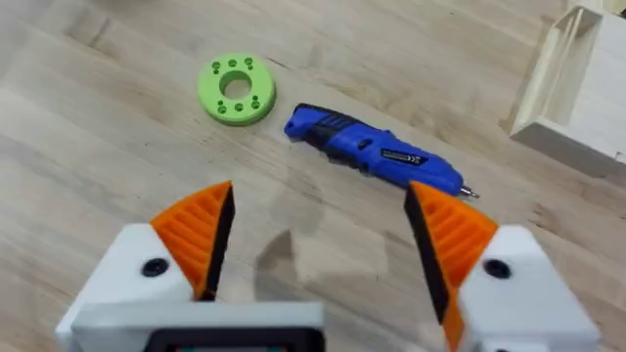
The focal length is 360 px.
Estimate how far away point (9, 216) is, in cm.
38.7
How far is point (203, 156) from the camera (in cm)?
41.5
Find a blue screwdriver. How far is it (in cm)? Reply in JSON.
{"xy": [359, 146], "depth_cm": 38.9}
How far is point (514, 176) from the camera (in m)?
0.431
